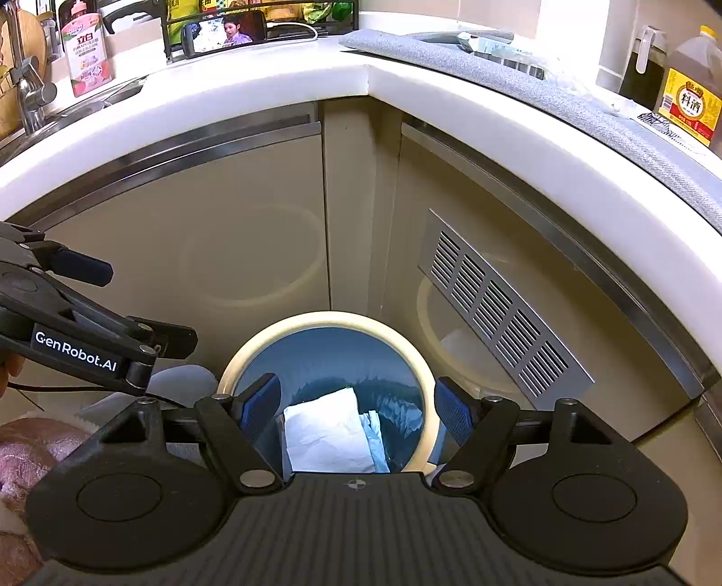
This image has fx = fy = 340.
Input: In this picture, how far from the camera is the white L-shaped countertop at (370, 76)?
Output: I'd say 287 millimetres.
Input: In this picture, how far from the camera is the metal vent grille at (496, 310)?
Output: I'd say 295 millimetres.
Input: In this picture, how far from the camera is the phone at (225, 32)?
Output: I'd say 448 millimetres.
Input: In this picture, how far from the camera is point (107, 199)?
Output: I'd say 252 millimetres.
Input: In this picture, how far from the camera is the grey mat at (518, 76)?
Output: I'd say 205 millimetres.
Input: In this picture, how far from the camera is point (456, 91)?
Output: I'd say 212 millimetres.
